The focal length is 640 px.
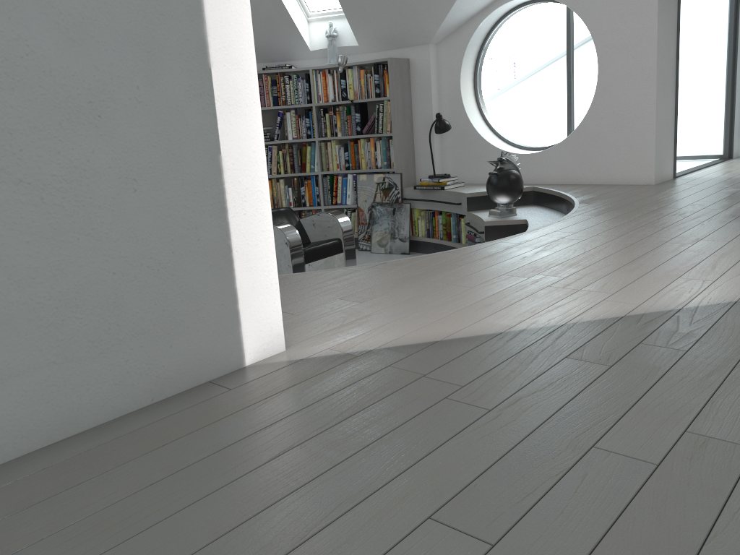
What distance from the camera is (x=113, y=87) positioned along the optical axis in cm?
156

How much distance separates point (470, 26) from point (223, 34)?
5.22 meters

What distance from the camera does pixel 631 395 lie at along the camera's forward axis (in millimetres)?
1547

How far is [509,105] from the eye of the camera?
2593cm

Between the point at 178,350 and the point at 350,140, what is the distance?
565 cm

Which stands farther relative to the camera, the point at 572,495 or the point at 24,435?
the point at 24,435

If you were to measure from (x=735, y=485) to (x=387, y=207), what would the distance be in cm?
588

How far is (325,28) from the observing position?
7.13 metres

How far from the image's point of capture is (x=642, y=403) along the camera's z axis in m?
1.50

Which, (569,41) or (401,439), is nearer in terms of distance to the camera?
(401,439)

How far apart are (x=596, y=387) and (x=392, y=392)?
0.51m

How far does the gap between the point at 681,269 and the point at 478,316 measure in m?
1.03

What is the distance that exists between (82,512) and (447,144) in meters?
6.15

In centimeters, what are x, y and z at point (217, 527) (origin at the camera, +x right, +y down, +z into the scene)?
(-27, 48, 114)

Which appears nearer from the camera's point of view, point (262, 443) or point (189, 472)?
point (189, 472)

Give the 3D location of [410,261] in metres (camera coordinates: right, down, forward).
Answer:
(0.21, 0.01, 3.23)

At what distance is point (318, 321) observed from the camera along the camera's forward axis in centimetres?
232

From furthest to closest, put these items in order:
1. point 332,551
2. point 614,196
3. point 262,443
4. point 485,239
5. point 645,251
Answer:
point 485,239, point 614,196, point 645,251, point 262,443, point 332,551

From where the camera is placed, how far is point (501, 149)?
653 cm

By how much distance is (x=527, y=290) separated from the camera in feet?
8.30

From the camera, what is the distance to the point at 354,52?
7191mm

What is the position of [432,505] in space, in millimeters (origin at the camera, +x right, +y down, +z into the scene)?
(113, 449, 1162)

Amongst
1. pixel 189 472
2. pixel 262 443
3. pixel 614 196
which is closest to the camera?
pixel 189 472
